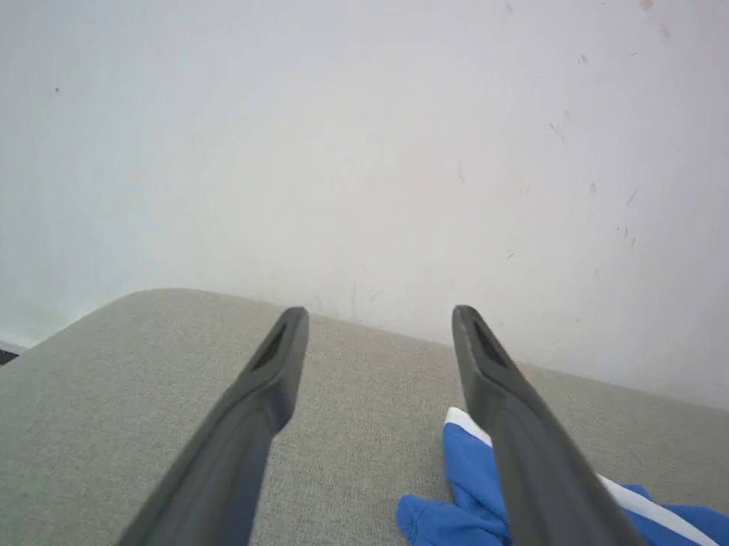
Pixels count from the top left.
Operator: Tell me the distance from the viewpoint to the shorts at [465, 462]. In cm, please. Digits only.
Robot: 27.7
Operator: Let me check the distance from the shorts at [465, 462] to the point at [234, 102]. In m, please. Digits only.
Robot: 0.563
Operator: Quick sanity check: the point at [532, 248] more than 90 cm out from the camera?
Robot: no
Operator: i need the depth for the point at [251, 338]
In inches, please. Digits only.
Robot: 17.1
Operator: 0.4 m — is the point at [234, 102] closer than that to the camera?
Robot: no
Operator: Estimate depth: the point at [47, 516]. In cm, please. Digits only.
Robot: 23.1
